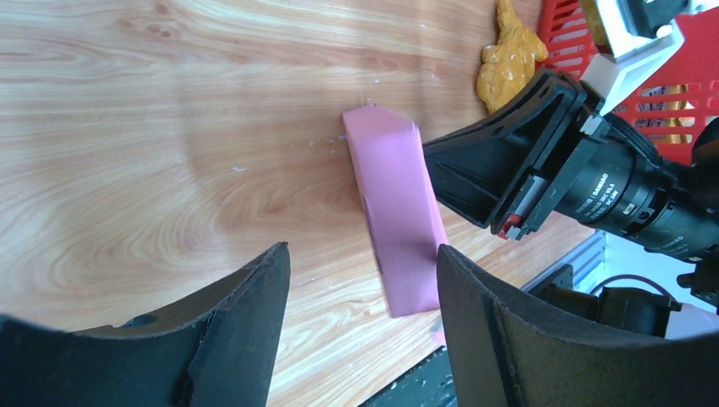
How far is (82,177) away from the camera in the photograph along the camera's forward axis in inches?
6.29

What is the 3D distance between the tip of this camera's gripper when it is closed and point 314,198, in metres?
0.10

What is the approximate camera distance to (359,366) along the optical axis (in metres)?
0.29

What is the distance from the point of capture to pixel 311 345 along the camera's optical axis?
254 mm

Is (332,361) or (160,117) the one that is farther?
(332,361)

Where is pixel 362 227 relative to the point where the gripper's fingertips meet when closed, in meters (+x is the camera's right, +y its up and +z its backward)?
(-0.001, 0.002, -0.128)

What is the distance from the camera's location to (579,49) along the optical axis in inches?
15.33

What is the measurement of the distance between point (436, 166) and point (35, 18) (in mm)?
214

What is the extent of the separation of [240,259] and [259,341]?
11.6cm

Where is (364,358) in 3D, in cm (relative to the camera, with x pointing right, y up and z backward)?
(-0.2, -12.1, -29.1)

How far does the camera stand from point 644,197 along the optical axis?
0.21 metres

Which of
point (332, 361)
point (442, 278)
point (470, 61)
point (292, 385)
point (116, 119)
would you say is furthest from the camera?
point (470, 61)

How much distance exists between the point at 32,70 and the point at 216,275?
0.397 ft

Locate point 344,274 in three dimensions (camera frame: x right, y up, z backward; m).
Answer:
(-0.016, -0.049, -0.269)

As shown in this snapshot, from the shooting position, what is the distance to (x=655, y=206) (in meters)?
0.21

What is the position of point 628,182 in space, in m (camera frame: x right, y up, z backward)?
(0.153, 0.014, -0.212)

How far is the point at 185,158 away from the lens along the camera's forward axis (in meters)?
0.19

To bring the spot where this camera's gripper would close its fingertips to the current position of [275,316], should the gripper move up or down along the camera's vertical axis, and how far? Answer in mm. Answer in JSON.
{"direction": "down", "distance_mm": 20}

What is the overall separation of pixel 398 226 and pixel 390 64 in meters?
0.17

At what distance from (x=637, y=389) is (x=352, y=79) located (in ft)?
0.80

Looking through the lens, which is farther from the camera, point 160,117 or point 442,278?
point 160,117

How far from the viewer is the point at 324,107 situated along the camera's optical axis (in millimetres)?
243

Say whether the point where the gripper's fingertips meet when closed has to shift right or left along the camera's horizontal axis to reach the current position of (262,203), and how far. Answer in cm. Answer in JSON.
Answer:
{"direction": "left", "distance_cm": 6.1}

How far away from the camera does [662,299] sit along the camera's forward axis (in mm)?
408

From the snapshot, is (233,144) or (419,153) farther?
(233,144)

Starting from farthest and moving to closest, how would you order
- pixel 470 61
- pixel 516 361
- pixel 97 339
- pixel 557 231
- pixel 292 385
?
1. pixel 557 231
2. pixel 470 61
3. pixel 292 385
4. pixel 516 361
5. pixel 97 339

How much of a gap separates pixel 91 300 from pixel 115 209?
0.04 metres
